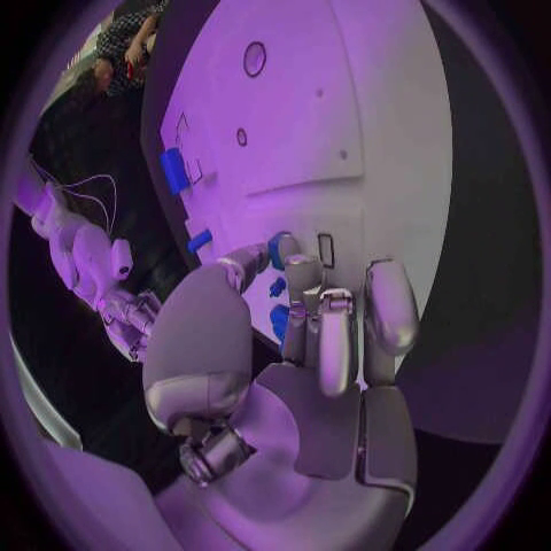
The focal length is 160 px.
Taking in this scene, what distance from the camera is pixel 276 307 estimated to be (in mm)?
213

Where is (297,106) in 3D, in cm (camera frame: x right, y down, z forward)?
(1.2, -8.6, 7.6)

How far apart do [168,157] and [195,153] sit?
95mm

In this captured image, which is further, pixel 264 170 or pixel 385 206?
pixel 264 170

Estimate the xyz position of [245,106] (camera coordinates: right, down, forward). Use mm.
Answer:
(-27, -110, 96)

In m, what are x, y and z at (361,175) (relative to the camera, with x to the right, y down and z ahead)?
(0.048, -0.047, 0.076)

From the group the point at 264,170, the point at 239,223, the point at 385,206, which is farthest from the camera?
the point at 239,223

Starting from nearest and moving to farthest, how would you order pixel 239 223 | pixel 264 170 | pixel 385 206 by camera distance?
pixel 385 206
pixel 264 170
pixel 239 223

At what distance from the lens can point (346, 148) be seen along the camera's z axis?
74 mm

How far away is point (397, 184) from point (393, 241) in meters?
0.03

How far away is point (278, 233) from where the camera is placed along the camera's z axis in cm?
13.3

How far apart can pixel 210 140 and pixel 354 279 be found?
186mm

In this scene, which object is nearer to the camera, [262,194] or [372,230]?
[372,230]

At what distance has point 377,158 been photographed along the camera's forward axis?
6.9 centimetres

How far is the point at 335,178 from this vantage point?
8.9cm

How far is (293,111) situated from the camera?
0.261ft

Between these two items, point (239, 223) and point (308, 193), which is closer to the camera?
point (308, 193)

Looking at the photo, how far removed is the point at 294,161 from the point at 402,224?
0.256 feet

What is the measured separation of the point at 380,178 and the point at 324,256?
6.2 centimetres

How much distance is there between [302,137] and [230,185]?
0.319ft

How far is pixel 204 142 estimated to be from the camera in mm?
142

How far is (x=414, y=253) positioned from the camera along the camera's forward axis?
76mm

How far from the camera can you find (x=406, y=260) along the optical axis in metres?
0.08
